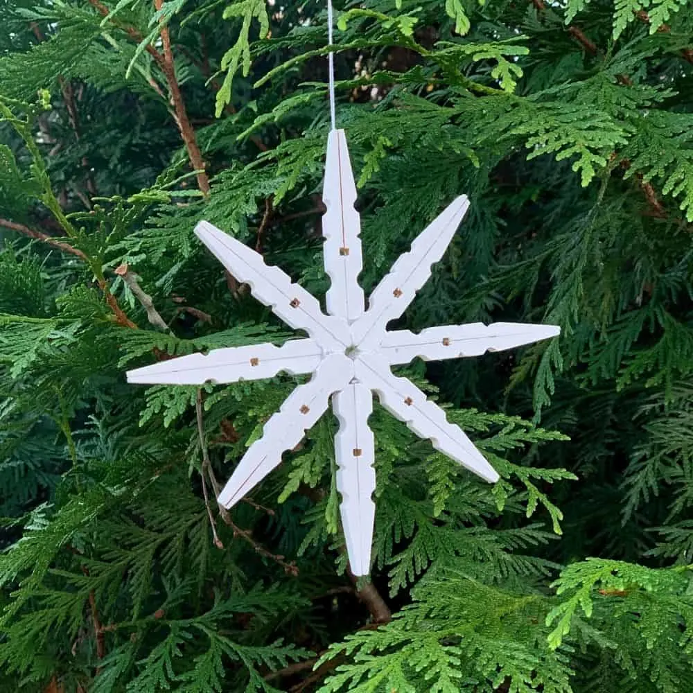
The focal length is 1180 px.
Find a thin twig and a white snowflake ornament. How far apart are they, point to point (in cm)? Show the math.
Thin twig: pixel (224, 512), depth ≈ 50.5 cm
White snowflake ornament: pixel (342, 355), depth ≈ 41.0 cm
Difference across the image ≈ 8.5 cm
Depth difference = 50.5 − 41.0 = 9.5 cm
Total distance = √(difference across the image² + depth difference²) = √(8.5² + 9.5²) = 12.7 cm
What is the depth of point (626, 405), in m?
0.622
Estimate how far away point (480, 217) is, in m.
0.632
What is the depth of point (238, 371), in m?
0.397
